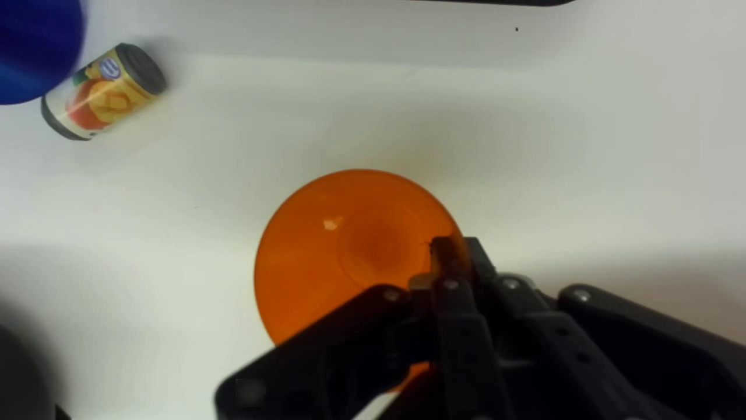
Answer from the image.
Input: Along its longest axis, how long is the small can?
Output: 5.8 centimeters
